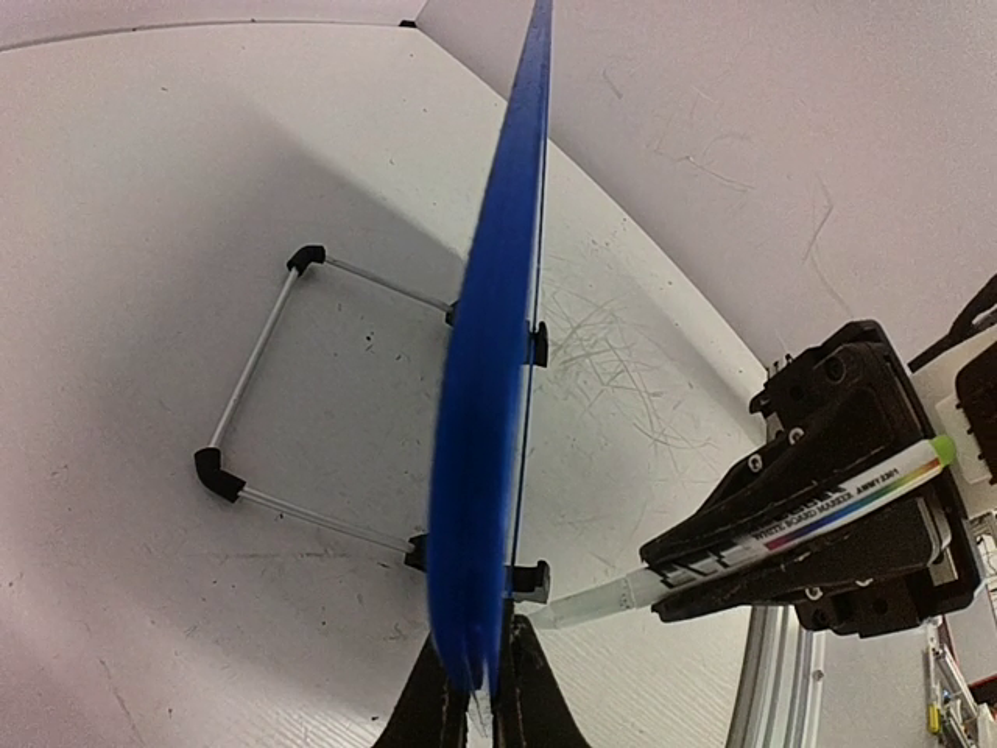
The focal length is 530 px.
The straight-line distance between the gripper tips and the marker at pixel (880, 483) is 10.5cm.
